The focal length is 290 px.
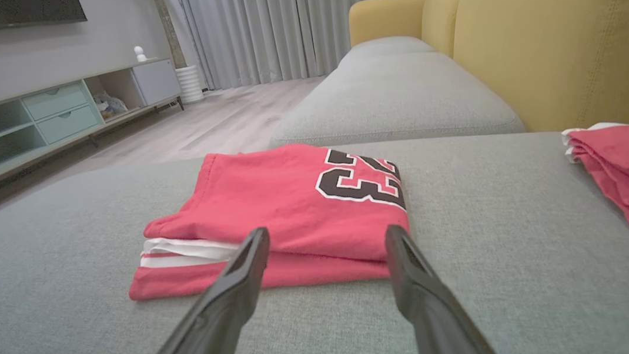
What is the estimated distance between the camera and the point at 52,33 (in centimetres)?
223.3

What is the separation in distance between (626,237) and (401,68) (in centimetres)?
95.1

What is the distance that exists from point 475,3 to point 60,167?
2546mm

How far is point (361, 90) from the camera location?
80.3cm

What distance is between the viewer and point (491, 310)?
159 mm

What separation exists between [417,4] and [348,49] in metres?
1.204

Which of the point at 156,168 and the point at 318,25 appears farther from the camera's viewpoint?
the point at 318,25

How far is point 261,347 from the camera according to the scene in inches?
6.48

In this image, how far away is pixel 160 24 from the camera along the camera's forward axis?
130.90 inches

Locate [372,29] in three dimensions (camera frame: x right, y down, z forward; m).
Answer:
(0.505, -1.263, 2.621)

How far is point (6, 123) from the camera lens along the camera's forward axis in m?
1.671

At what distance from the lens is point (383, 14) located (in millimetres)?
2541

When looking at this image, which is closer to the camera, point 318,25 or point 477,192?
point 477,192

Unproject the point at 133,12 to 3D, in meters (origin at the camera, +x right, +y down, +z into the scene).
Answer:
(-1.752, -1.594, 2.988)

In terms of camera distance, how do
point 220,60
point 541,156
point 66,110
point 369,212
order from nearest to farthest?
point 369,212, point 541,156, point 66,110, point 220,60

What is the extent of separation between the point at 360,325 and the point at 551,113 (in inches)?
24.25

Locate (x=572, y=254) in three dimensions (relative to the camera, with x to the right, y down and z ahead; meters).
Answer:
(0.177, 0.052, 0.183)

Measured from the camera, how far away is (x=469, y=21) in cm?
114.4

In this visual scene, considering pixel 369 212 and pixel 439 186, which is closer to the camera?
pixel 369 212

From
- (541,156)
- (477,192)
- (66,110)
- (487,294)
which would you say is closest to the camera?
(487,294)

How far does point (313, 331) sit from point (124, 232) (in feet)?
0.784

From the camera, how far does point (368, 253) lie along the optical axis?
0.612ft

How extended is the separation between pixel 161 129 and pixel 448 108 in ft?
7.971
